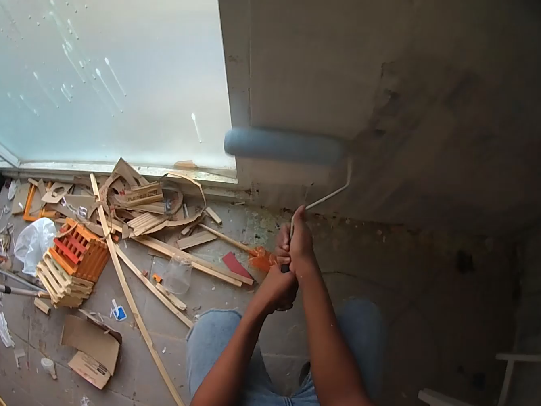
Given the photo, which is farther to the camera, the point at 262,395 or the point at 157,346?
the point at 157,346

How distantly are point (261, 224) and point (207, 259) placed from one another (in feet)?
0.732

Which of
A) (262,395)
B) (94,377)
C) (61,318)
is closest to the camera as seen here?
(262,395)

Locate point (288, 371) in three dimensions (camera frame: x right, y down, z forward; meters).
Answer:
(0.079, 0.558, 0.687)

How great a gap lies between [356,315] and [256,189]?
0.477 meters

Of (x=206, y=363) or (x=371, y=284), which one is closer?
(x=206, y=363)

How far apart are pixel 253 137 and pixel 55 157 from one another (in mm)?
957

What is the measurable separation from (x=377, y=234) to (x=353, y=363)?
615 millimetres

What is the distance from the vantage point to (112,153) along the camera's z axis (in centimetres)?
74.9

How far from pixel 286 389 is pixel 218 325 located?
0.477m

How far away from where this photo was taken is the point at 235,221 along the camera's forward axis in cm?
86.7

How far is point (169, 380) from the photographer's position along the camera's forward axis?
62.7cm

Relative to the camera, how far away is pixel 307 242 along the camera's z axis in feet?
1.420

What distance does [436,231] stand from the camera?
0.875m

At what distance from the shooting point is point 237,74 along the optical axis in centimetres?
37.2

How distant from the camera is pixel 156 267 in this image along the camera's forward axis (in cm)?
77.1

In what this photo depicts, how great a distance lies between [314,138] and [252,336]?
385 mm

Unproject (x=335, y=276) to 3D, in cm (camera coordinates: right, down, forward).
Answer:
(23.0, 25.1, 81.3)

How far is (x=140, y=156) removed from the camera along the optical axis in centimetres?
75.8

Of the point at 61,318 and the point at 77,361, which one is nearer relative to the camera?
the point at 77,361

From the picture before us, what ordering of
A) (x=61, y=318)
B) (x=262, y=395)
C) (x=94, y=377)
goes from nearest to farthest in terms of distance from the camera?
(x=262, y=395) → (x=94, y=377) → (x=61, y=318)

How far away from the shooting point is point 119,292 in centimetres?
72.7

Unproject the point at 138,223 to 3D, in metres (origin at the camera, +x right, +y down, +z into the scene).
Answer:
(-0.455, 0.070, 0.769)
